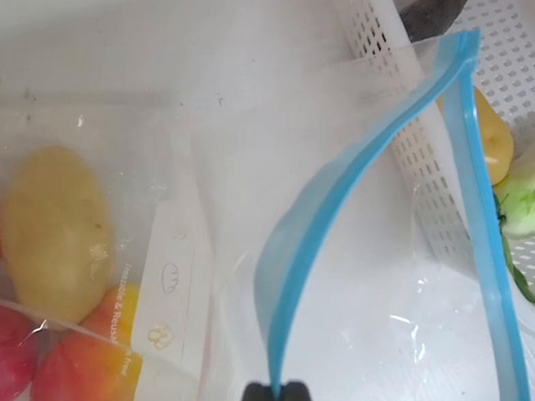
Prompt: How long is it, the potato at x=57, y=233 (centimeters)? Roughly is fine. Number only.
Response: 9

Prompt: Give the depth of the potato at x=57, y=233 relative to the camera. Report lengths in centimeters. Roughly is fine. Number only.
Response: 24

